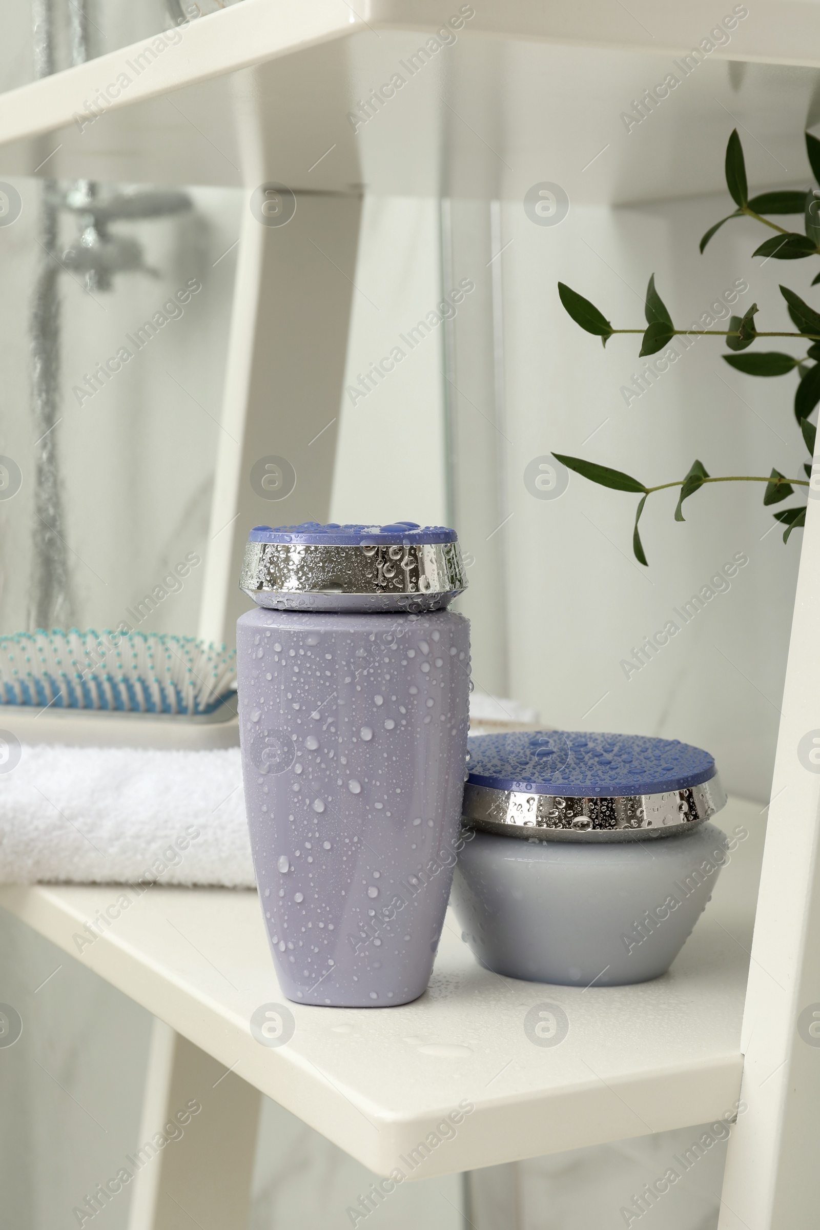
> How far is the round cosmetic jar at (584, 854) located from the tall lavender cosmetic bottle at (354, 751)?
99 millimeters.
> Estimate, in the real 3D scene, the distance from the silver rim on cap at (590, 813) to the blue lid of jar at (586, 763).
50 millimeters.
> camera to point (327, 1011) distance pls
678 millimeters.
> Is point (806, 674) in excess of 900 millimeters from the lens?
No.
